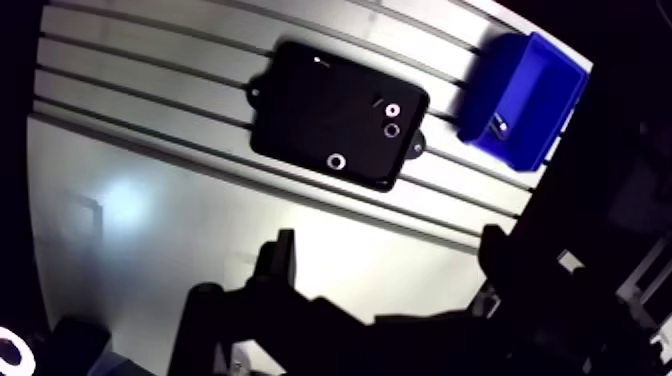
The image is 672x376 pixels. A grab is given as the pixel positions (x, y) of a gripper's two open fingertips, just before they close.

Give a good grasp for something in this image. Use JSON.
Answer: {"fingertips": [[311, 178], [320, 155]]}

